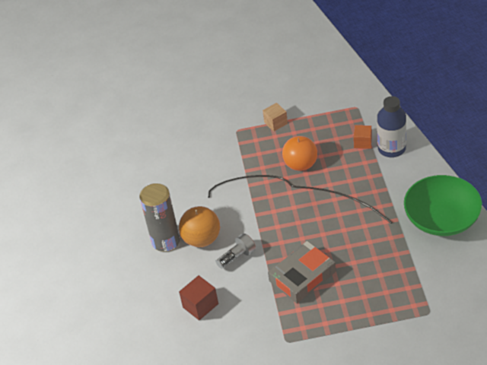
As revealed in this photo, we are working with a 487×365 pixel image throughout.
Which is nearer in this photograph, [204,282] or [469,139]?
[204,282]

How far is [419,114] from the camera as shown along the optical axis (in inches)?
126.63

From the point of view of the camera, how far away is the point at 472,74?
130.17 inches

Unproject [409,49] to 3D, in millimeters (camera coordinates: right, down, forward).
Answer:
(515, -415, 3415)

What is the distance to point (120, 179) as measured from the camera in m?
2.119

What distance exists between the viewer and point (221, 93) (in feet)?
7.401

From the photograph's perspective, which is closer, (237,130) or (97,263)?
(97,263)

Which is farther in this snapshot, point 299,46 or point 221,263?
point 299,46

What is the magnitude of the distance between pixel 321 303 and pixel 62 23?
98.5cm

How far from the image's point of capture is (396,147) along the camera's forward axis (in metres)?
2.065

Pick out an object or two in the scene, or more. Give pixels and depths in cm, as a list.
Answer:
- bolt (237, 250): 193.5 cm

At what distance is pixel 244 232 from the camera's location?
78.61 inches

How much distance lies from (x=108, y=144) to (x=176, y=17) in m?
0.402

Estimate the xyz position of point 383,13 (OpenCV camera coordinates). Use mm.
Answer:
(451, -547, 3545)

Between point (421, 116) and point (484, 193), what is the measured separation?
1.127 ft

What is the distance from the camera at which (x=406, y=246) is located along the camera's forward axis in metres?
1.934

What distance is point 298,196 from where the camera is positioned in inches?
80.34

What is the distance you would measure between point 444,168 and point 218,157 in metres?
0.433
